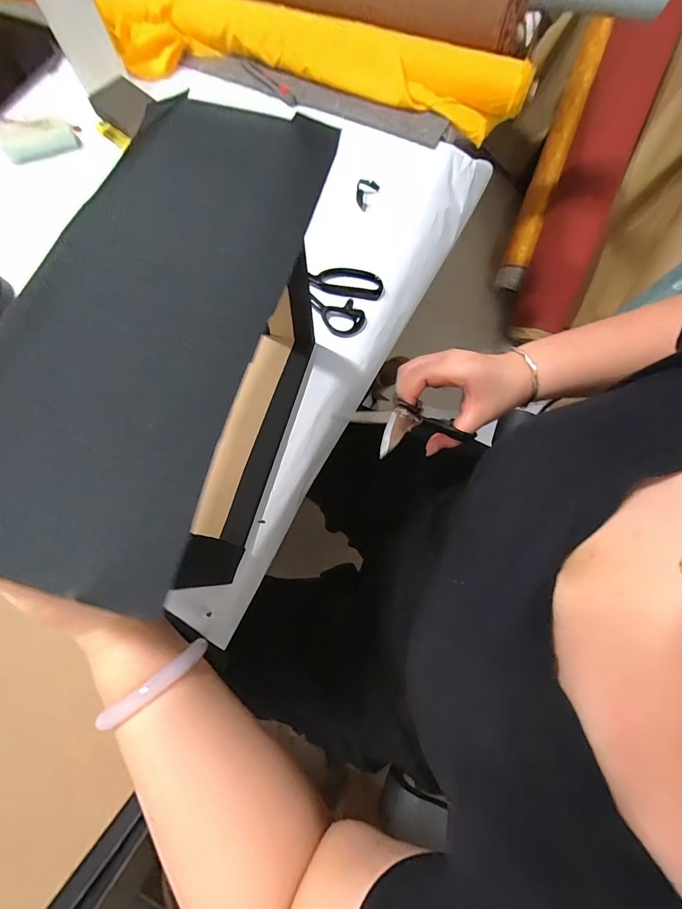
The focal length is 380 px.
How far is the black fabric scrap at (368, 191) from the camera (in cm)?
55.0
